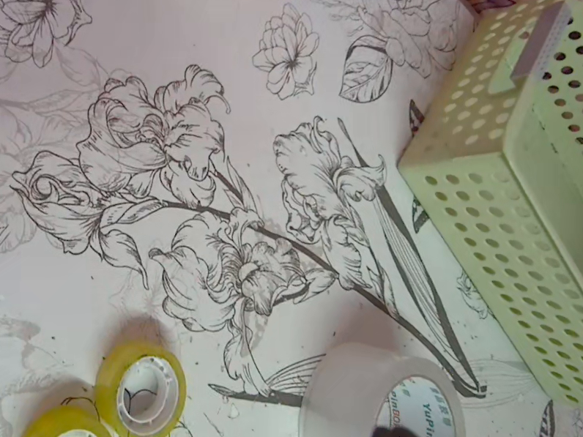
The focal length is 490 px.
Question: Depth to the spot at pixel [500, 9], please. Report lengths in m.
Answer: It's about 0.500 m away.

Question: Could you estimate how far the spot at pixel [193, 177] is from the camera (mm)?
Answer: I'd estimate 287 mm.

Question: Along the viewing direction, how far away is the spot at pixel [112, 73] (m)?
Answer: About 0.252 m from the camera.

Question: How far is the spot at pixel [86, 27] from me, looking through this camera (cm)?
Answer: Close to 24.1 cm.

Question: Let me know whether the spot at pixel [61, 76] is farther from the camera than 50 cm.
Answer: No

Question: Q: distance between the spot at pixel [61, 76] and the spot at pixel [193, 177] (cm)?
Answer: Approximately 9.4 cm.

